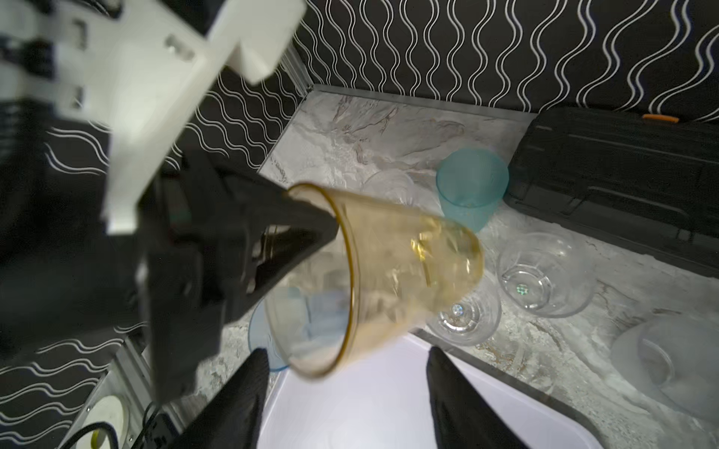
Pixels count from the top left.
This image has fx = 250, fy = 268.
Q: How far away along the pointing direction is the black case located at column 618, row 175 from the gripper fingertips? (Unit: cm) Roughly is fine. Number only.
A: 23
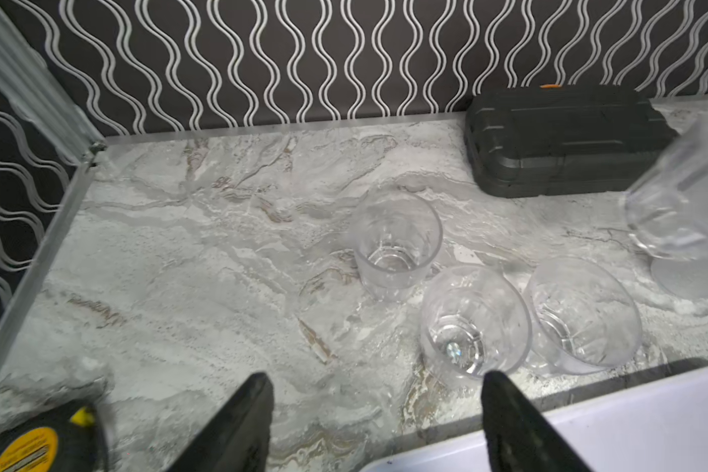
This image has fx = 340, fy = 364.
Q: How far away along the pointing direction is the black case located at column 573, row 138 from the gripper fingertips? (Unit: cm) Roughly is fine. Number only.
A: 33
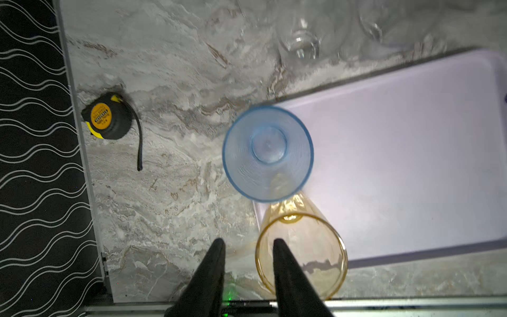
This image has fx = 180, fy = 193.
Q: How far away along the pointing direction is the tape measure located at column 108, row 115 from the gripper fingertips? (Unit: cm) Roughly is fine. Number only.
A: 23
